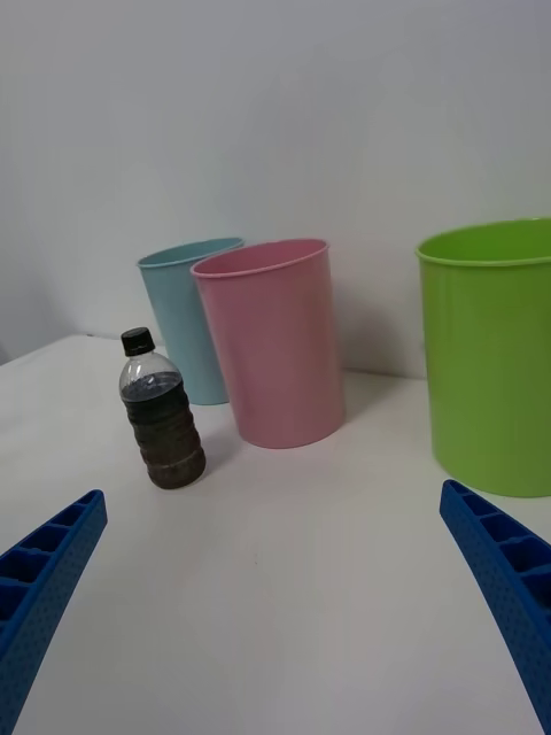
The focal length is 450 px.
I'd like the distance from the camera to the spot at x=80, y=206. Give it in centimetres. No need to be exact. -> 94
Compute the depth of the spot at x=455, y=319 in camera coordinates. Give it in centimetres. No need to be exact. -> 37
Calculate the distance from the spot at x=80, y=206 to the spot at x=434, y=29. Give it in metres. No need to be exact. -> 0.75
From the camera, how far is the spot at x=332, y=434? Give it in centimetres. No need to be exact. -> 56
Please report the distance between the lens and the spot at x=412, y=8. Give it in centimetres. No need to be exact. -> 46
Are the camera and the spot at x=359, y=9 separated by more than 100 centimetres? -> no
